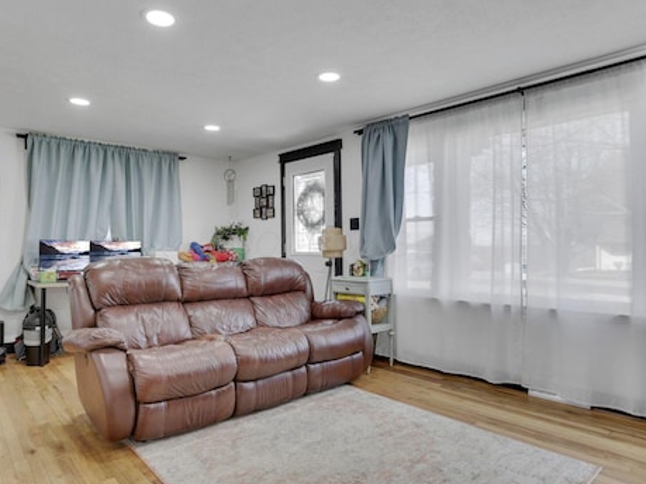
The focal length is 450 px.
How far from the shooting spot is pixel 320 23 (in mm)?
2439

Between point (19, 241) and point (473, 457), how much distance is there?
15.6 feet

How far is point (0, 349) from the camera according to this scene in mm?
4274

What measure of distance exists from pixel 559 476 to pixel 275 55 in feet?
9.22

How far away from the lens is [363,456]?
2.39 metres

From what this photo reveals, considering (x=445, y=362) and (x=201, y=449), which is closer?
(x=201, y=449)

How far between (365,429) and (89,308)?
198 cm

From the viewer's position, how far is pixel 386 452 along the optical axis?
2435 mm

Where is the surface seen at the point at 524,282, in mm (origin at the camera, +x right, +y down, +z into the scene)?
(1509, 301, 3379)

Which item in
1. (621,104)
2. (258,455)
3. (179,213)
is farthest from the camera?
(179,213)

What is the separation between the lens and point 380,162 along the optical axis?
4275 millimetres

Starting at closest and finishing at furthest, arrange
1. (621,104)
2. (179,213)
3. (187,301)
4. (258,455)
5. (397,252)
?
(258,455) → (621,104) → (187,301) → (397,252) → (179,213)

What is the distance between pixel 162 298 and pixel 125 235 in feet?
7.33

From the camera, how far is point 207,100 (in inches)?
147

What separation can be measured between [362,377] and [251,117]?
258 centimetres

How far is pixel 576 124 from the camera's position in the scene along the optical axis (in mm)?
3109

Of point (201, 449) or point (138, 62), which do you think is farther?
point (138, 62)

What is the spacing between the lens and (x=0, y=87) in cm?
337

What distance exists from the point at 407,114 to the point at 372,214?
3.19ft

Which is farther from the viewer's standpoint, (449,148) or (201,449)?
(449,148)

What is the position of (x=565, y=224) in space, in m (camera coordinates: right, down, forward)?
(1.68, -0.12, 3.14)

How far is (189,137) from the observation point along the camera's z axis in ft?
16.4

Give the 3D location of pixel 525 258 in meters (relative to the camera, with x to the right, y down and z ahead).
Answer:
(1.52, 0.12, 3.37)
